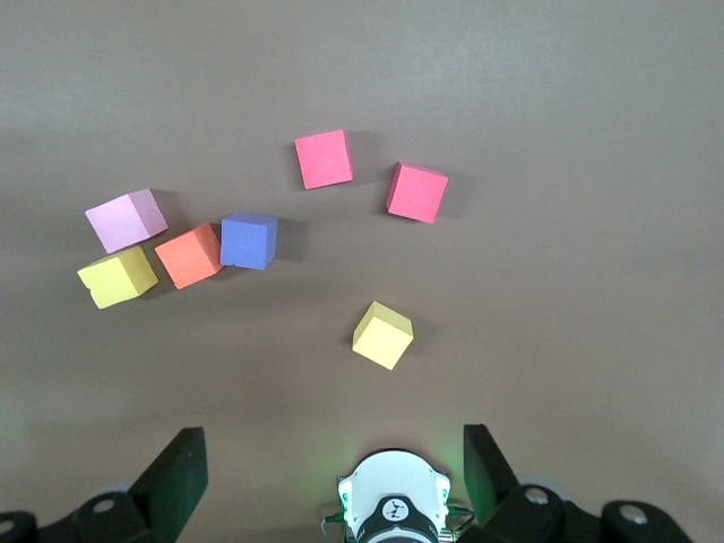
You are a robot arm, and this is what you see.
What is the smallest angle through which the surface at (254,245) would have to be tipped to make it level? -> 2°.
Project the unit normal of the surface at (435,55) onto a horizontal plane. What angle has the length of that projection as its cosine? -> 90°.
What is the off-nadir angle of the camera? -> 18°.
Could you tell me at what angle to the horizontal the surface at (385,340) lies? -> 2°.
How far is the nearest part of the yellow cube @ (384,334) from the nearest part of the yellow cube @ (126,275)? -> 11 inches.
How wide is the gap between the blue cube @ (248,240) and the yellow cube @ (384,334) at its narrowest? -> 6 inches.
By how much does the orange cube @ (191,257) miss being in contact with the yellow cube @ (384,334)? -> 8 inches.
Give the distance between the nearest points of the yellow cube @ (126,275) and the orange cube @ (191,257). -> 2 inches.
